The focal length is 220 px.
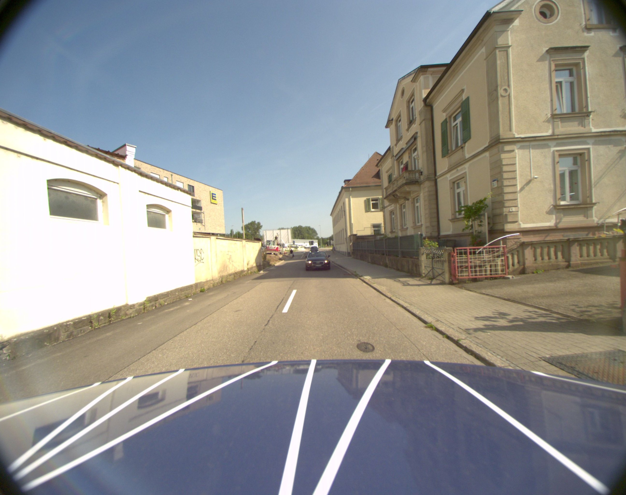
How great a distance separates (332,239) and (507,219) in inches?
1676

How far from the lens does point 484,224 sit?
30.6ft

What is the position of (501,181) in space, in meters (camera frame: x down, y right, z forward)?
(-2.76, 7.57, 8.87)

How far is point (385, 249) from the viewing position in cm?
1414

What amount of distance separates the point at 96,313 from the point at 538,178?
15.1 meters

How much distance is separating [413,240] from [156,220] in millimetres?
10119

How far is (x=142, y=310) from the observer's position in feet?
20.0

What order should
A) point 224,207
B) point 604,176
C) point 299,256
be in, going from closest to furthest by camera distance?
point 604,176 → point 299,256 → point 224,207

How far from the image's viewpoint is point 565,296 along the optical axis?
507 centimetres

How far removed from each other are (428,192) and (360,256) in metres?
9.22

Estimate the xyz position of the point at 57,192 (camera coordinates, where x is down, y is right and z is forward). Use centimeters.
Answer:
(-117, -522, 447)

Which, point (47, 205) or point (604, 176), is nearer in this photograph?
point (47, 205)

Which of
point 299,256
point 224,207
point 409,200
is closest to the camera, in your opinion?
point 409,200

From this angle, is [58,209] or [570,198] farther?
[570,198]

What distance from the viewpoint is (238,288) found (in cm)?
1035

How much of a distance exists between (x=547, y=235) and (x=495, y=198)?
8.04 feet

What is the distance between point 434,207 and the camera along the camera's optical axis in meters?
13.7

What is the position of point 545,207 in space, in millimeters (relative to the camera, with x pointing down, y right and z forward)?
(-1715, 9328, 8869)

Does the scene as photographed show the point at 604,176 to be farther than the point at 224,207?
No

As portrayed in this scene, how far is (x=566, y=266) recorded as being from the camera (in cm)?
705

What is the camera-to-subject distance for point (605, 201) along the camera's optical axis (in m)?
8.84

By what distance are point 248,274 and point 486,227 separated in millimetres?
13606

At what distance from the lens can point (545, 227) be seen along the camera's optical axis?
8882 millimetres
